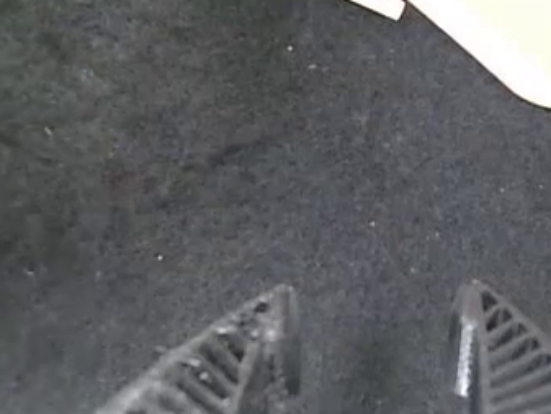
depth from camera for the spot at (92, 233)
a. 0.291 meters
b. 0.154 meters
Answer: b
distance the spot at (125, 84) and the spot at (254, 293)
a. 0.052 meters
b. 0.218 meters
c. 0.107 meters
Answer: a
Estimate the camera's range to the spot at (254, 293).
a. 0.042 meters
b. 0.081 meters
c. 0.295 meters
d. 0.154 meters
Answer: d
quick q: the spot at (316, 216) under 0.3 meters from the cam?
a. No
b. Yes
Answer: b
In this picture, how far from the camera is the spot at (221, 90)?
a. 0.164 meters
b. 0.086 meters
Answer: a
